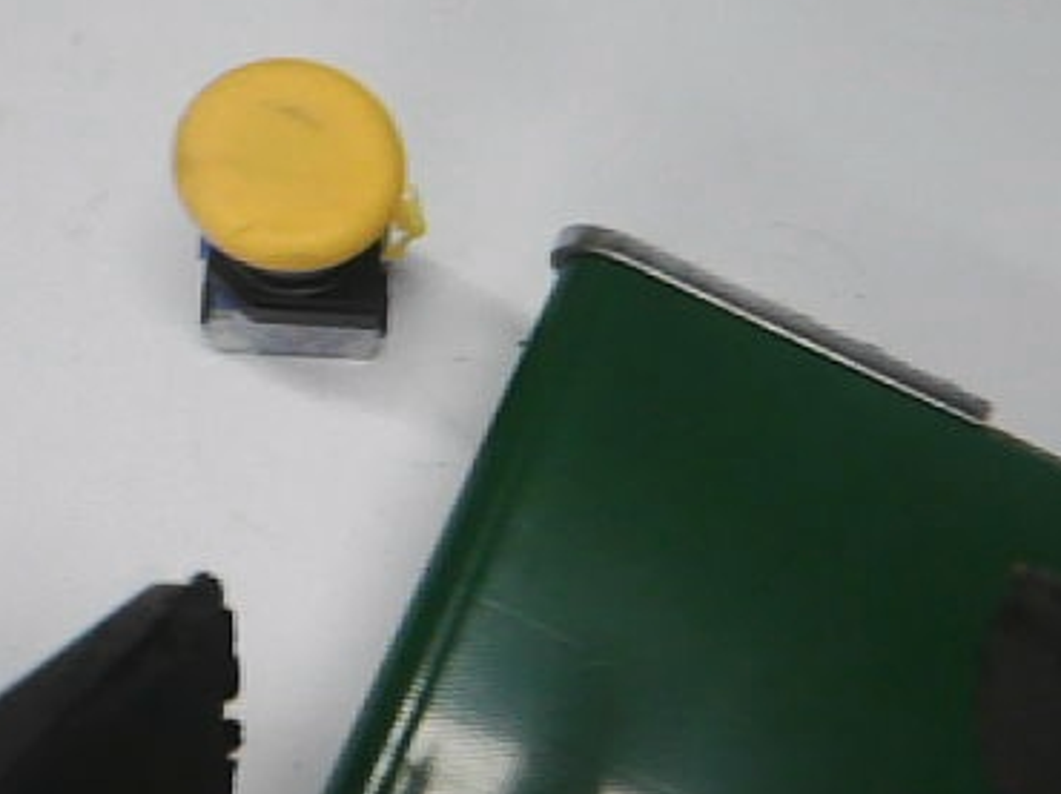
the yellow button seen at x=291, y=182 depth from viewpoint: 23.3 cm.
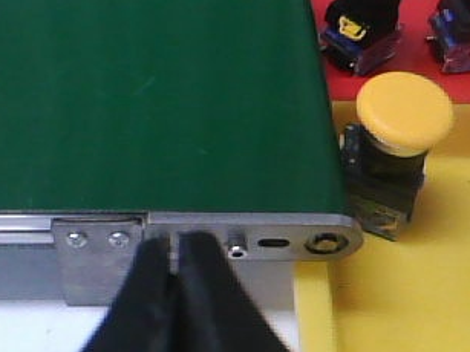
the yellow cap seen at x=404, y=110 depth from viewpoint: 29.5 cm.
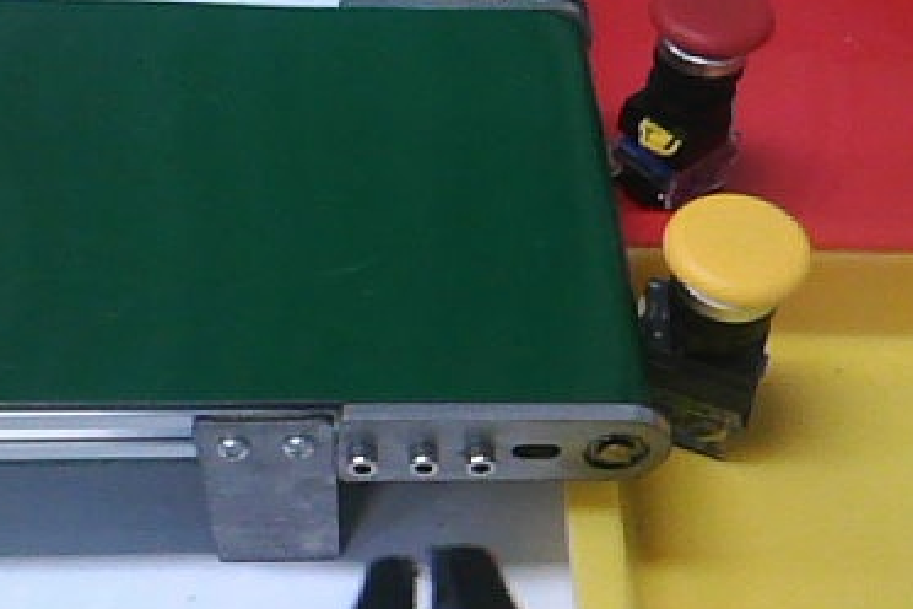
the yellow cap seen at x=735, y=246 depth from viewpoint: 31.1 cm.
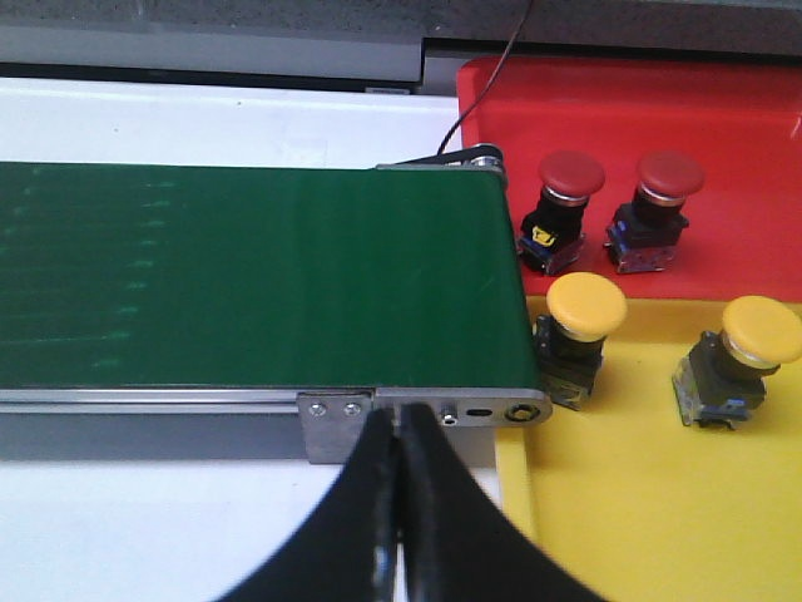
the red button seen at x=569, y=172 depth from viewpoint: 35.6 cm.
